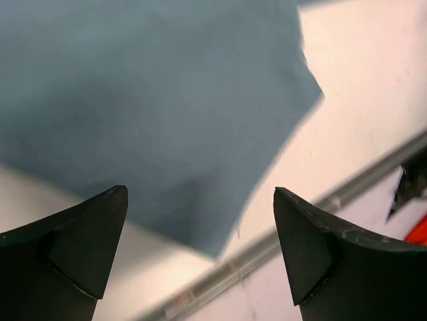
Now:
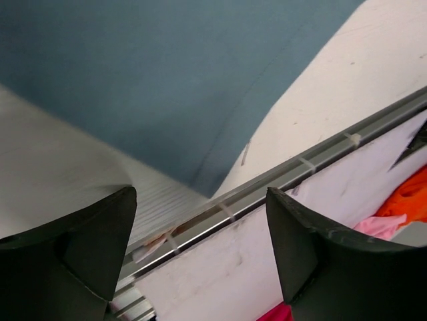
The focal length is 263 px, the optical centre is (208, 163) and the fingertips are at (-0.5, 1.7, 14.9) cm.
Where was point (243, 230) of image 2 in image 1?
[251, 287]
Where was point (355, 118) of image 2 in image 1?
[329, 184]
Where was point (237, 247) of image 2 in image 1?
[248, 303]
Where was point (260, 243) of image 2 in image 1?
[270, 299]
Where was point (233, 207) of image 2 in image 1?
[240, 267]
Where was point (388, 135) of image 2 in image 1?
[365, 195]
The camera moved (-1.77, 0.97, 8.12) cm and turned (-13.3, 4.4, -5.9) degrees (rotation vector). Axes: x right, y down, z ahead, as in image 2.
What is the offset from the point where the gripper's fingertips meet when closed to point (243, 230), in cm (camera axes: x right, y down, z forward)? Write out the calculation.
Match in image 1: (251, 287)
Lens distortion: small
With the camera's turn undone = (251, 287) rotated by (13.3, -4.4, 5.9) degrees = (219, 220)
Shift in x = 219 - 243 = -24 px
Pixels from centre = 219 - 208 = 11 px
Depth = (focal length * move right - pixels from centre * move ahead) / shift = (263 * (-1.77) - 11 * 8.12) / (-24) = (-465.51 - 89.32) / (-24) = -554.83 / (-24) = 23.1 cm
Right of the camera = (x - centre x) * depth / focal length = (243 - 208) * 23.1 / 263 = 3.1 cm
Down from the camera = (y - centre y) * depth / focal length = (230 - 163) * 23.1 / 263 = 5.9 cm
Offset = (right, down, depth) - fingertips = (3.1, 5.9, 23.1) - (-0.5, 1.7, 14.9) = (3.6, 4.2, 8.2) cm
Between the fingers? no
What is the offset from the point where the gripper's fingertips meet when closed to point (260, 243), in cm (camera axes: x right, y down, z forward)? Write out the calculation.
Match in image 1: (270, 299)
Lens distortion: small
With the camera's turn undone = (270, 299) rotated by (13.3, -4.4, 5.9) degrees = (235, 232)
Shift in x = 235 - 260 = -25 px
Pixels from centre = 235 - 208 = 27 px
Depth = (focal length * move right - pixels from centre * move ahead) / shift = (263 * (-1.77) - 27 * 8.12) / (-25) = (-465.51 - 219.24) / (-25) = -684.75 / (-25) = 27.4 cm
Right of the camera = (x - centre x) * depth / focal length = (260 - 208) * 27.4 / 263 = 5.4 cm
Down from the camera = (y - centre y) * depth / focal length = (243 - 163) * 27.4 / 263 = 8.3 cm
Offset = (right, down, depth) - fingertips = (5.4, 8.3, 27.4) - (-0.5, 1.7, 14.9) = (5.9, 6.6, 12.5) cm
Between the fingers? no
